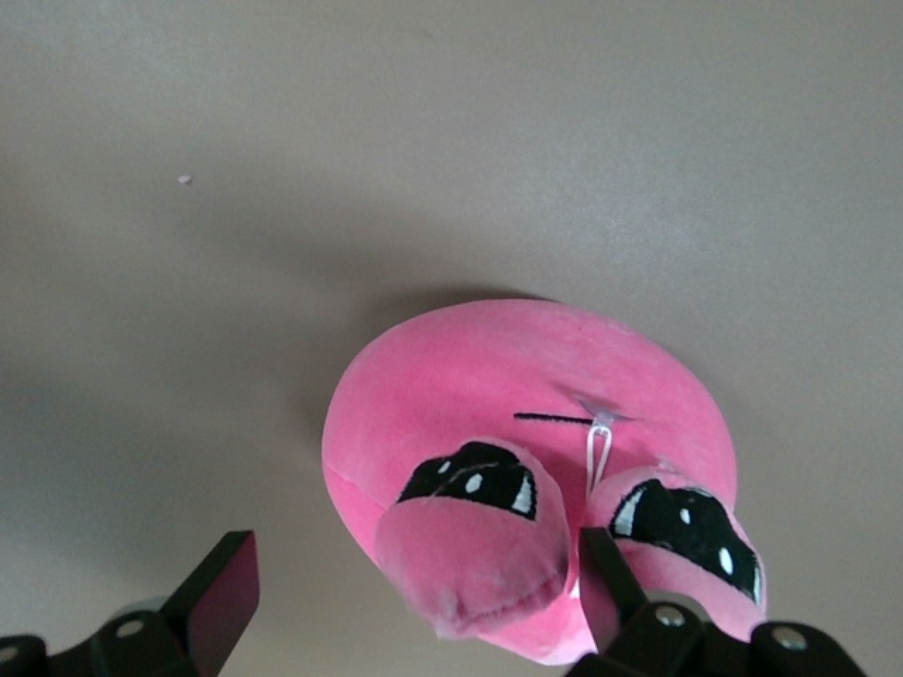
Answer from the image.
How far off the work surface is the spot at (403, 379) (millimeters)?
105 mm
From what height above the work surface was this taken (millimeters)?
302 mm
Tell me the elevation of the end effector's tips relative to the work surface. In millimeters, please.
156 mm
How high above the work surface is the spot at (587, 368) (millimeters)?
104 mm
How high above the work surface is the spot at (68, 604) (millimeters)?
0 mm
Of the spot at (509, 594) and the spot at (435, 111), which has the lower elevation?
the spot at (435, 111)
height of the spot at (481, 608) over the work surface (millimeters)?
191 mm
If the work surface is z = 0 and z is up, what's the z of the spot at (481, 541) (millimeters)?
181 mm
